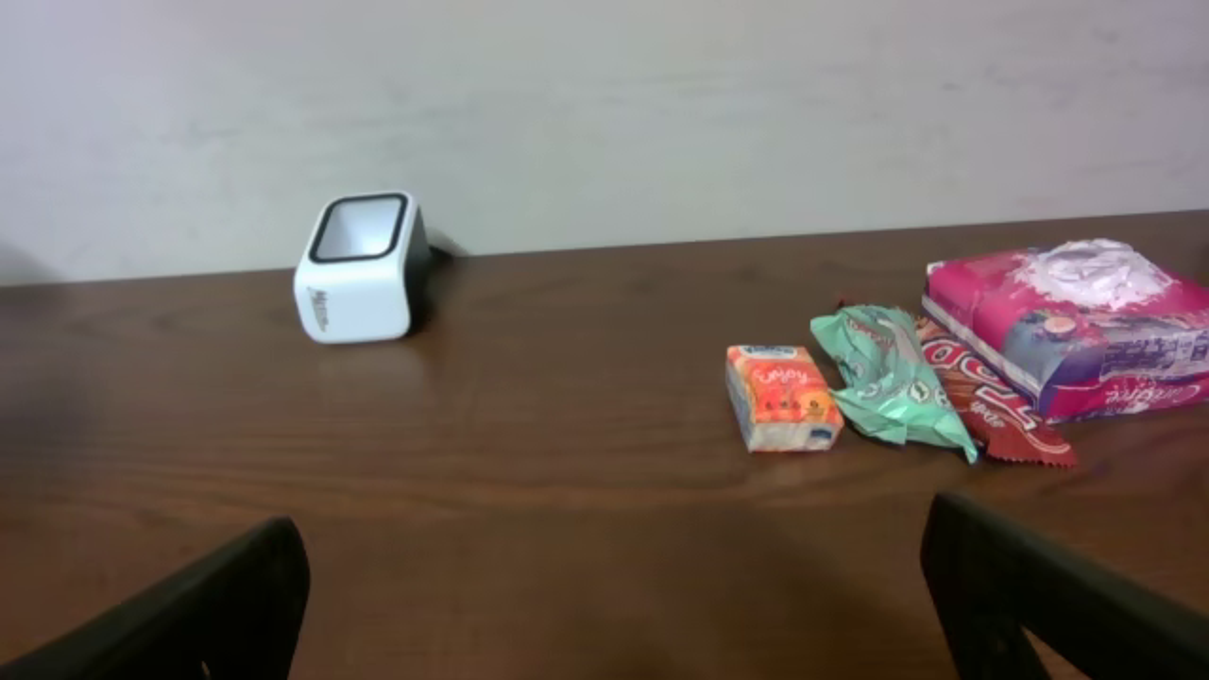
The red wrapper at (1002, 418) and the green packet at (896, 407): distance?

About 5.4 centimetres apart.

